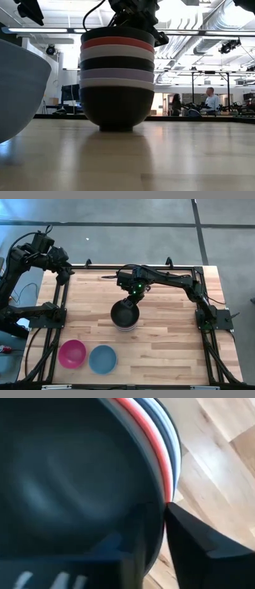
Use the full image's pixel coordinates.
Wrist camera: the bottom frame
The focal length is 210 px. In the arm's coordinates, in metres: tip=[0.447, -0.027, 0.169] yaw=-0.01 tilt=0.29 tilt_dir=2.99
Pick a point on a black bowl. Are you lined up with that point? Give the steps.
Black bowl: pixel (46, 470)
Where the gripper would land: (184, 449)
Offset right in the image ~ -0.097 m
Offset up in the image ~ 0.005 m (as if seen from straight overhead; perspective puts the point's pixel below the landing spot)
Image right, in the arm's axes = (cos(yaw), sin(yaw)) = (cos(-0.01), sin(-0.01)) = (1.000, -0.010)
Image up, in the arm's axes = (-sin(yaw), cos(yaw)) = (0.010, 1.000)
Move = offset right * image right + offset up * image up = -0.097 * (1.000, -0.010) + 0.005 * (0.010, 1.000) = (-0.097, 0.006) m
Target = tip + move = (0.447, -0.027) + (-0.097, 0.006) = (0.350, -0.021) m
Length of the move = sqrt((-0.097)**2 + 0.006**2) = 0.097 m
Lined up (within 0.02 m)? 0.097 >= 0.02, so no
